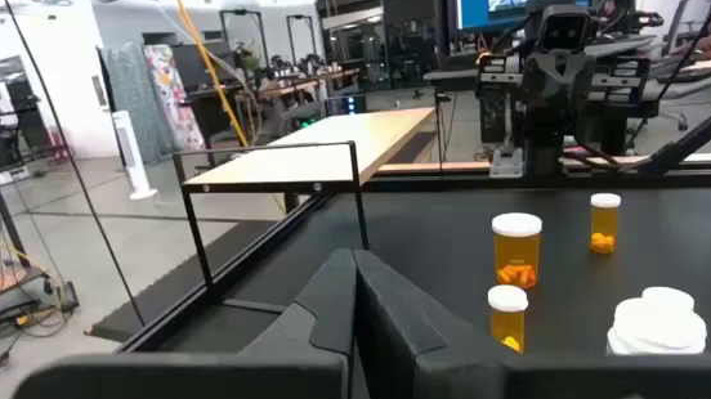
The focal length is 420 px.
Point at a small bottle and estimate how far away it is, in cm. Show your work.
Location: (506, 295)
Edges: (491, 319), (524, 319)
Apparent size = 524 - 491 = 33 px
Physical size ≈ 2.3 cm
Depth = focal length * physical size / apparent size = 420 * 2.3 / 33 = 29.3 cm
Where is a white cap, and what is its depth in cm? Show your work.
Location: (511, 224)
Edges: (492, 224), (541, 224)
Apparent size = 541 - 492 = 49 px
Physical size ≈ 4.6 cm
Depth = focal length * physical size / apparent size = 420 * 4.6 / 49 = 39.4 cm
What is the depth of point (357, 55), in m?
4.801
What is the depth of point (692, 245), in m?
0.448
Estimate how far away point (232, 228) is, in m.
3.252
